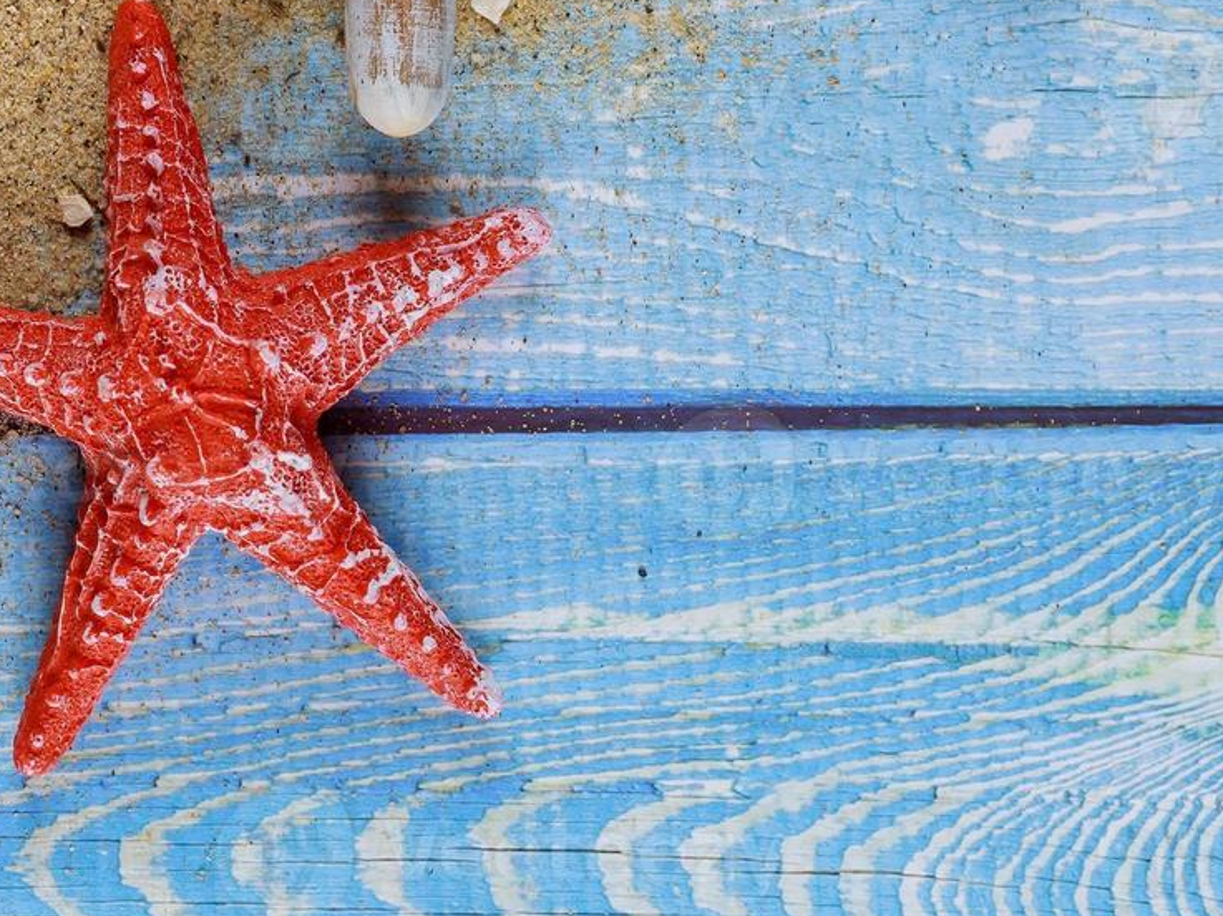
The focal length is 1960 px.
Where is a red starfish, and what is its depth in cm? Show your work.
Location: (196, 402)
Edges: (115, 20), (482, 716)
Apparent size = √((482 - 115)² + (716 - 20)²) = 787 px
Real size ≈ 11.4 cm
Depth = focal length × real size / apparent size = 1960 × 11.4 / 787 = 28.4 cm
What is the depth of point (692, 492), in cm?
31.6
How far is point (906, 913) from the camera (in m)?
0.32
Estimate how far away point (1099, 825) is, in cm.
31.8
